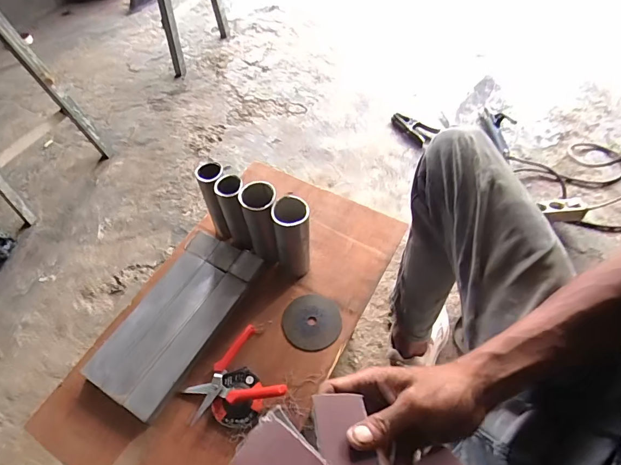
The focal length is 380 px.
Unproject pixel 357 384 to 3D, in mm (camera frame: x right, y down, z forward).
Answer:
(41, 136, 337)

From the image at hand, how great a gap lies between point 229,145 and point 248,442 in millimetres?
1239

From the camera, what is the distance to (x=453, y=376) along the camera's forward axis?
1.077 ft

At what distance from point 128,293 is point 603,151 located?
158.2 centimetres

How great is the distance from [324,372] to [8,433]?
0.780 meters

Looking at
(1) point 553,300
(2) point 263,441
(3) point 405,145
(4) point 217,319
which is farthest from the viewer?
(3) point 405,145

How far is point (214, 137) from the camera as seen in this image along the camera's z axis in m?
1.419

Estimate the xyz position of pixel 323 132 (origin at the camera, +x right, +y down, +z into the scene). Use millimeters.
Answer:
(47, -373, 1417)

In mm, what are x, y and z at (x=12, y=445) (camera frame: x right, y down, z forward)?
(-673, 480, 812)

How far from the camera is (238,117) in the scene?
1.492 m

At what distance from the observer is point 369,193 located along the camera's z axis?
4.054 feet

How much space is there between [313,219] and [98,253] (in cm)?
71.8

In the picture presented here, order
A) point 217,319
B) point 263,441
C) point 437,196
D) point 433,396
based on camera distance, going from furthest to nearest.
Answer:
1. point 217,319
2. point 437,196
3. point 433,396
4. point 263,441

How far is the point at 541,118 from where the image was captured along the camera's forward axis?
4.697ft

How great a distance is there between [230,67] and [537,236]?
1.586m

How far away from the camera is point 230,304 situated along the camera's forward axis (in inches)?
26.83

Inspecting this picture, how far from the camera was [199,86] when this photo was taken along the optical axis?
1617mm

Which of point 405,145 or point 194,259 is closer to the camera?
point 194,259

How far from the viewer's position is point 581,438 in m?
0.350

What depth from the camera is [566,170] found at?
1277 mm

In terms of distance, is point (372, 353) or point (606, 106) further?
point (606, 106)

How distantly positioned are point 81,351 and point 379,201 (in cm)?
94.8
